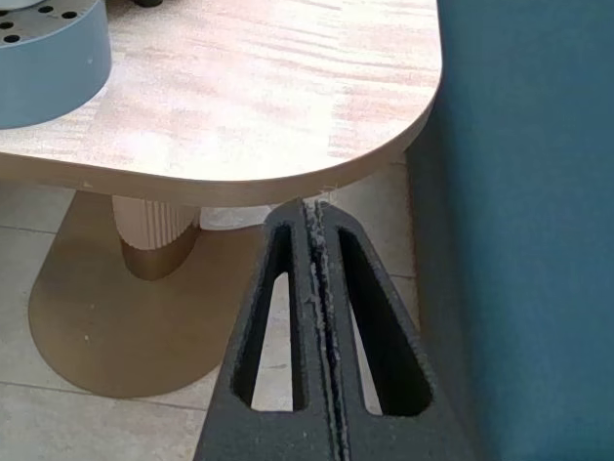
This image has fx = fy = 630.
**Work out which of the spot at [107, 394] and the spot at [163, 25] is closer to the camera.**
The spot at [163, 25]

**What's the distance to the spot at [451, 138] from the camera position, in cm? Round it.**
89 centimeters

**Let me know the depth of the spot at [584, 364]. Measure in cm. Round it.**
64 centimeters

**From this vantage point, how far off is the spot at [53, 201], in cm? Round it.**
123 centimeters

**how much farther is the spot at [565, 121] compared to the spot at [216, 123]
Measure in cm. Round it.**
55 centimeters

